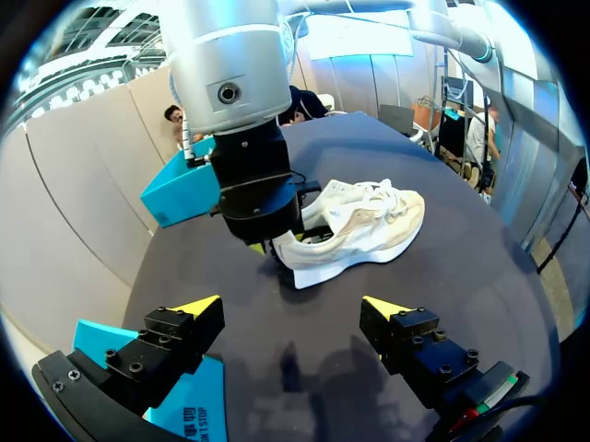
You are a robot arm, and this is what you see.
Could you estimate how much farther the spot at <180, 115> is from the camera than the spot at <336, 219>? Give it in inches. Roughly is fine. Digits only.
59
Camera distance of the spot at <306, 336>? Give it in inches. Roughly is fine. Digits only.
10
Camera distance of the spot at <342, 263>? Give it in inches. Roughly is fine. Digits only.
12
